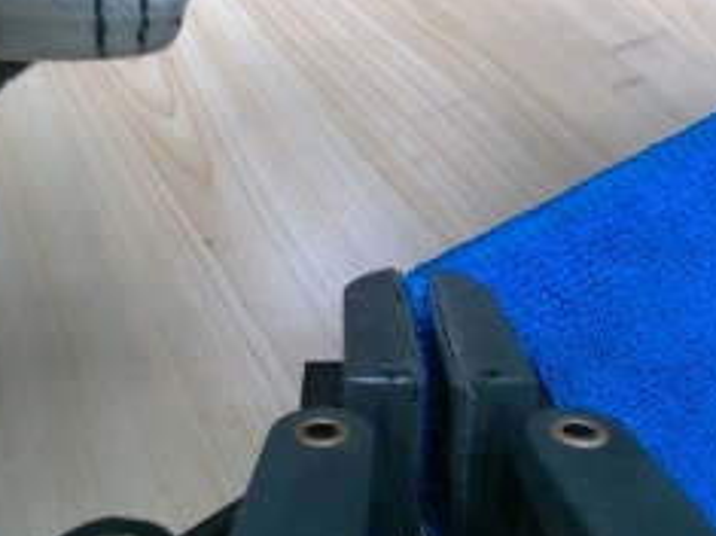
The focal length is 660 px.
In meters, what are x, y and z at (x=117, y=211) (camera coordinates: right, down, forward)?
(-0.082, -0.019, 0.226)

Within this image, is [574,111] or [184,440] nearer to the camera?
[184,440]

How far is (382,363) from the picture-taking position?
0.259ft

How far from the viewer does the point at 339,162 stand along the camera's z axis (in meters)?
0.24

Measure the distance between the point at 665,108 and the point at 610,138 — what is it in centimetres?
3.1

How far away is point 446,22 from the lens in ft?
0.97

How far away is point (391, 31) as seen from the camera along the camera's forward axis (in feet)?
0.95

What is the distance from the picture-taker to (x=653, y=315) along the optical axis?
0.13m

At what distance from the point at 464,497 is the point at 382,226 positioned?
15.1cm

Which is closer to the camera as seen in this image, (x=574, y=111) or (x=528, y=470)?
(x=528, y=470)

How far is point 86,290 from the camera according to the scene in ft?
0.68

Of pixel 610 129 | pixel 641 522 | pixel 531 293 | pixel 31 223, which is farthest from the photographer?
pixel 610 129

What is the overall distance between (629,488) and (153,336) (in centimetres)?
16.1

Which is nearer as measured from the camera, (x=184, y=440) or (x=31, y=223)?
(x=184, y=440)

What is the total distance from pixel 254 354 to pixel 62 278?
6.9 cm

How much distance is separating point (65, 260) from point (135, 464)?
3.02 inches

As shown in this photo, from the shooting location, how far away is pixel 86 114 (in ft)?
0.84

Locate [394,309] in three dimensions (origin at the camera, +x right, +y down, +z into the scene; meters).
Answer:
(0.005, 0.006, 0.093)

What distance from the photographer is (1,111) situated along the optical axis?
25.8cm

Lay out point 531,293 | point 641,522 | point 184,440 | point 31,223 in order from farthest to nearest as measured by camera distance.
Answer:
point 31,223, point 184,440, point 531,293, point 641,522

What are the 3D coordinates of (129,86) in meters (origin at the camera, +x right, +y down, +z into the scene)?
(-0.092, -0.073, 0.267)

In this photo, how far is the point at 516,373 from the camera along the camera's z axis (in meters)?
0.08

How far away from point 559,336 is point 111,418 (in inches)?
4.86
